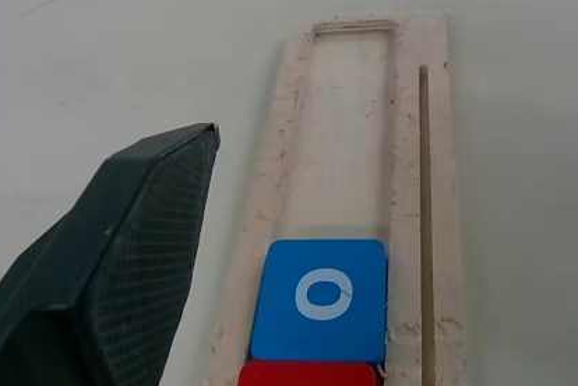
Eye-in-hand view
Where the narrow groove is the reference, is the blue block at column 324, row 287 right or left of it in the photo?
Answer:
Left.
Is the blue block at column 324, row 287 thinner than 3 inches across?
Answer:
Yes.
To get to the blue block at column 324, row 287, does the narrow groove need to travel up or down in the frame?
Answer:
Up.
